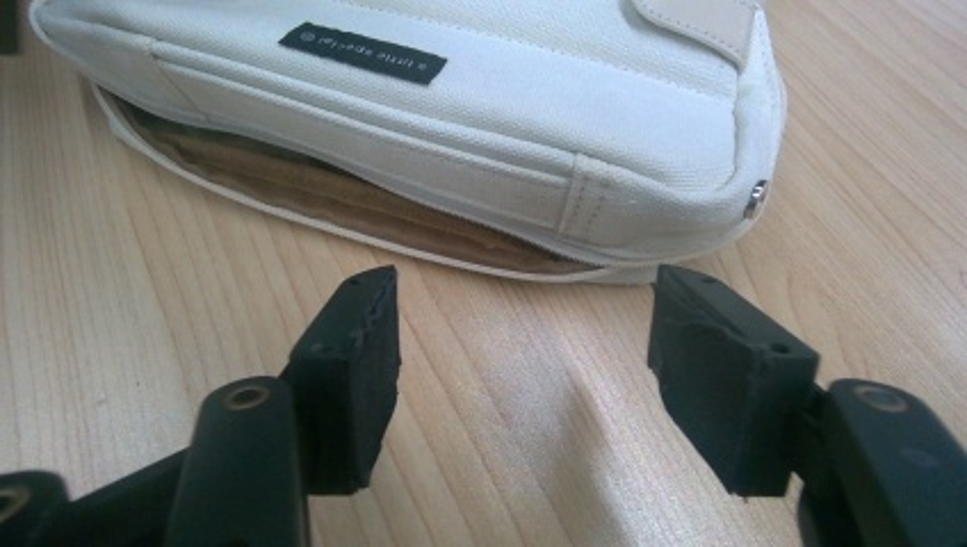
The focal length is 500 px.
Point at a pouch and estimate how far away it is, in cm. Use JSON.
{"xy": [534, 140], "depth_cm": 11.9}
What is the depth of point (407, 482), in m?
0.129
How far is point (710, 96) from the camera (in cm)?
13.3
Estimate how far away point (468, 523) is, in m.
0.125
